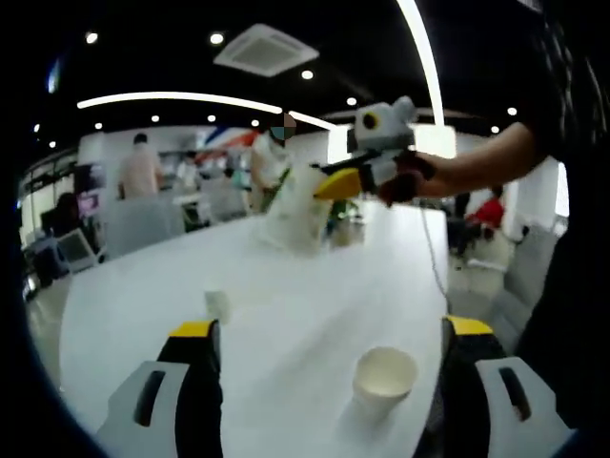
### How far off is the smooth white table at (285, 287) from whoever took this picture?
[A] 14.9 inches
[B] 7.5 inches
[C] 10.6 inches
[D] 20.9 inches
[D]

### Checking: how far is point (437, 151) from my camera right now?
[A] 92.9 inches
[B] 179.3 inches
[C] 346.2 inches
[B]

### Checking: how far is the upright white paper cup at (384, 381) from the smooth white table at (285, 287)?
[A] 3.7 inches
[B] 15.5 inches
[C] 7.6 inches
[D] 31.9 inches
[B]

### Range to the smaller cup at (219, 304)?
[A] 13.9 inches
[B] 23.2 inches
[A]

### Tell me the distance from the camera to the upright white paper cup at (384, 381).
[A] 15.2 inches
[B] 7.0 inches
[C] 1.5 inches
[D] 3.3 inches
[B]

### Range to point (396, 322)?
[A] 3.0 inches
[B] 15.7 inches
[C] 5.3 inches
[D] 9.1 inches
[B]

